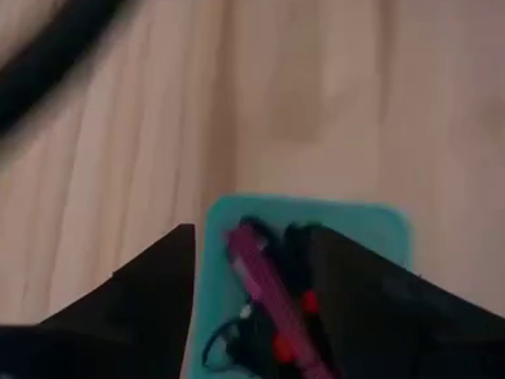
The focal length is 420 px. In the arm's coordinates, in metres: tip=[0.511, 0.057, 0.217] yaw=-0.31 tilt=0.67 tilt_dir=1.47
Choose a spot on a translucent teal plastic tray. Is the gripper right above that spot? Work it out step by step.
Translucent teal plastic tray: pixel (373, 225)
Spot straight below the gripper: (282, 285)
Gap right in the picture ≈ 0.068 m
Gap up in the picture ≈ 0.045 m
Picture right, in the arm's axes = (cos(yaw), sin(yaw)) = (cos(-0.31), sin(-0.31)) = (0.952, -0.305)
Picture up, in the arm's axes = (-sin(yaw), cos(yaw)) = (0.305, 0.952)
Move = gap right × picture right + gap up × picture up = 0.068 × (0.952, -0.305) + 0.045 × (0.305, 0.952) = (0.078, 0.022) m
Target = tip + move = (0.511, 0.057) + (0.078, 0.022) = (0.589, 0.079) m
Length of the move = √(0.078² + 0.022²) = 0.081 m
Lined up (within 0.02 m)? 0.081 ≥ 0.02, so no
